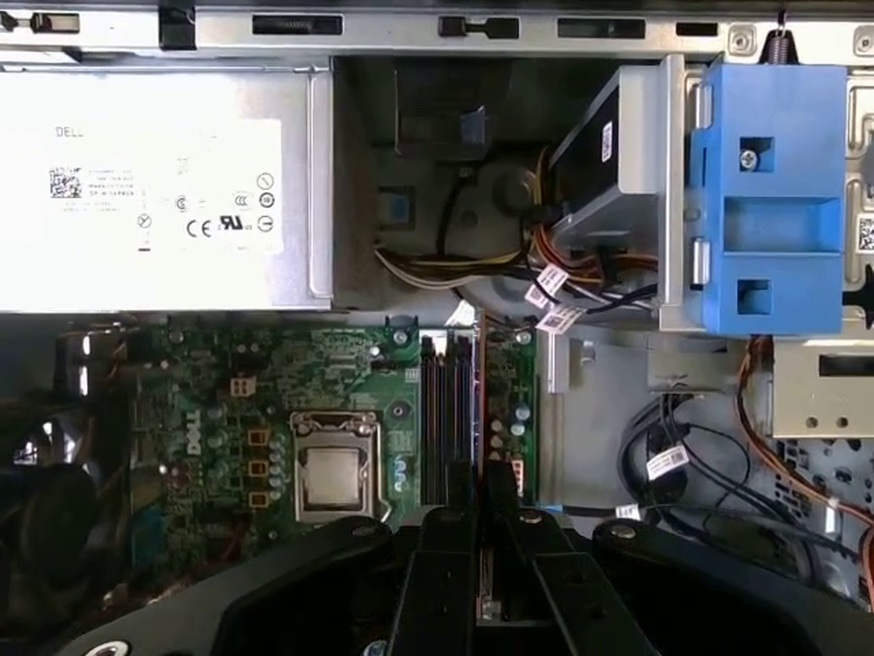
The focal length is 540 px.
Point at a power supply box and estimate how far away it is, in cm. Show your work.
Position in the image: (165, 187)
Opposite edges: (186, 68), (189, 308)
Size in the image = √((189 - 186)² + (308 - 68)²) = 240 px
Real size ≈ 7.7 cm
Depth = focal length · real size / size in the image = 540 · 7.7 / 240 = 17.3 cm
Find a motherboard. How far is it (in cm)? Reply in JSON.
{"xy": [275, 431], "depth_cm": 31.9}
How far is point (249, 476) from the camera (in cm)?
32.0
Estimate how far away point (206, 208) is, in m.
0.17
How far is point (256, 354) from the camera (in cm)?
31.8
